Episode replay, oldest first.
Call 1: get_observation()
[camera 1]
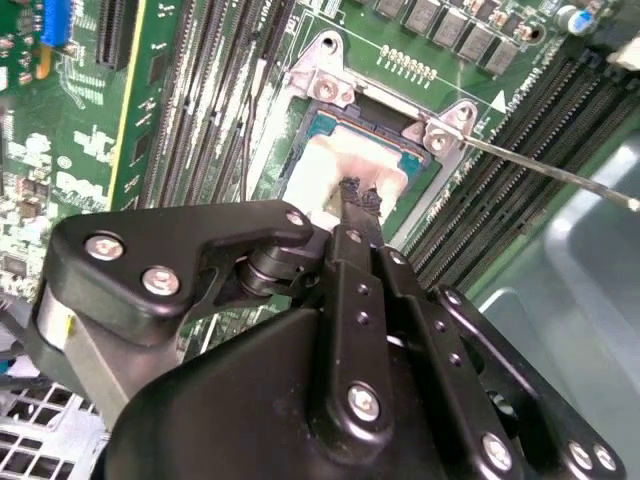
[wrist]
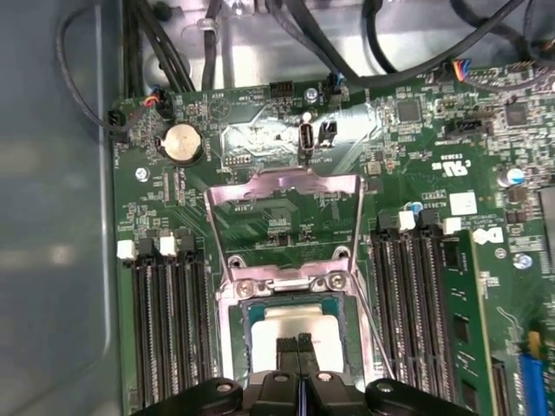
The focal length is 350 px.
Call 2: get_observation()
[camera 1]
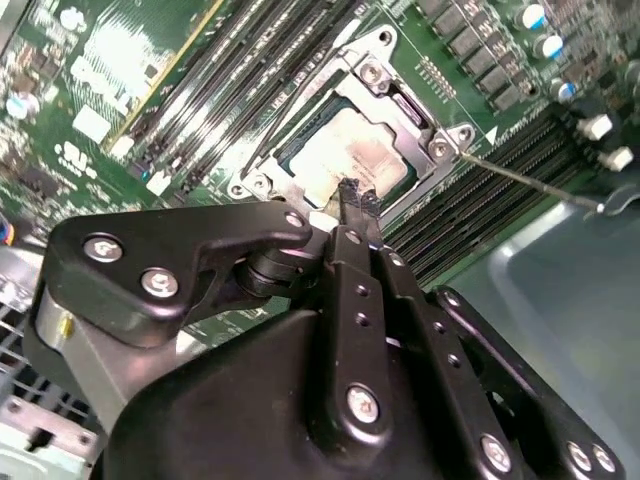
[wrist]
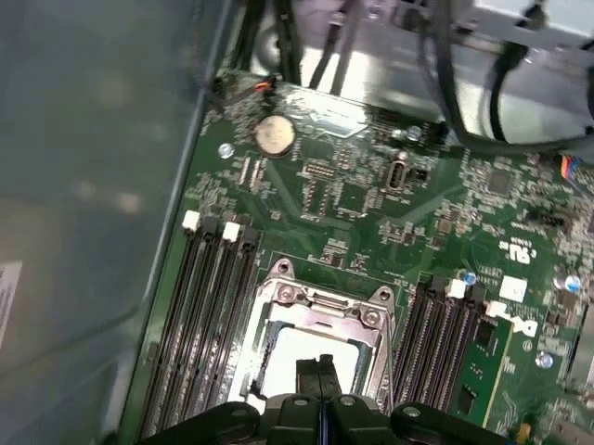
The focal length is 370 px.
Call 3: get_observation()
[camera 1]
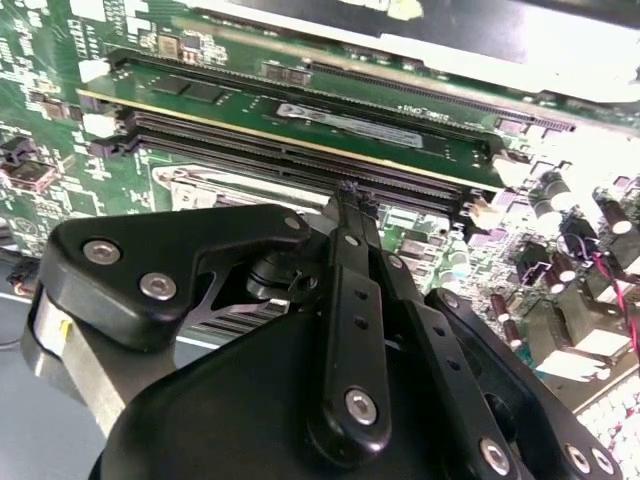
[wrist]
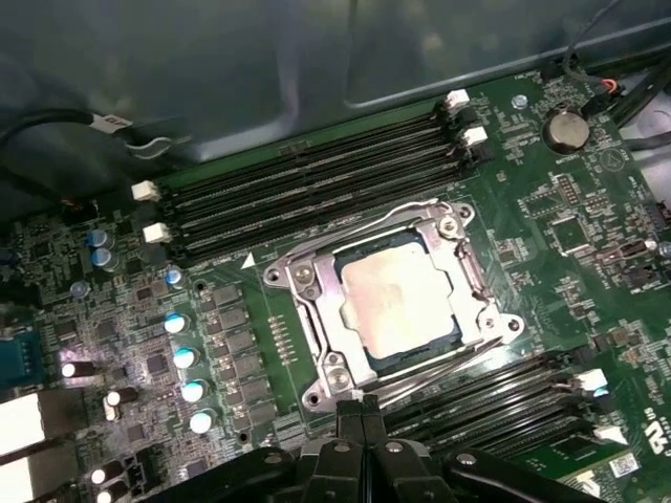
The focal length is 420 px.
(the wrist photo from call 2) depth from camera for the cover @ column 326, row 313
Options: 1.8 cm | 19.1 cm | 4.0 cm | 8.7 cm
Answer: 19.1 cm
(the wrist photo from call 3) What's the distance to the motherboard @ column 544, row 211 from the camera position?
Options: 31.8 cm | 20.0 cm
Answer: 20.0 cm
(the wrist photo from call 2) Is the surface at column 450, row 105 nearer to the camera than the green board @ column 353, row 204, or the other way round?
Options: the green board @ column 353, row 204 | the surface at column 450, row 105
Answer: the surface at column 450, row 105
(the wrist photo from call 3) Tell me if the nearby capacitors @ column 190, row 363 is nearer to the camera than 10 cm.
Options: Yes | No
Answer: No
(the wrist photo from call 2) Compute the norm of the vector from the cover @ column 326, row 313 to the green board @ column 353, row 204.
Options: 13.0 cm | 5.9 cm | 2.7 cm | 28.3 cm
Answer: 5.9 cm
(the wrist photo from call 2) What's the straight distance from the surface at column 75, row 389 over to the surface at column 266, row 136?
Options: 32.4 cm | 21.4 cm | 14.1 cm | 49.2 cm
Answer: 14.1 cm
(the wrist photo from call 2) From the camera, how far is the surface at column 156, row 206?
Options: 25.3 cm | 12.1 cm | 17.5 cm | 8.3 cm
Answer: 17.5 cm
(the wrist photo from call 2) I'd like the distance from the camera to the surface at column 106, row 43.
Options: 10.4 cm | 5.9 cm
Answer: 10.4 cm
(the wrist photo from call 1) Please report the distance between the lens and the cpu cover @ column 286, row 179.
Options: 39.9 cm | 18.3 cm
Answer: 18.3 cm
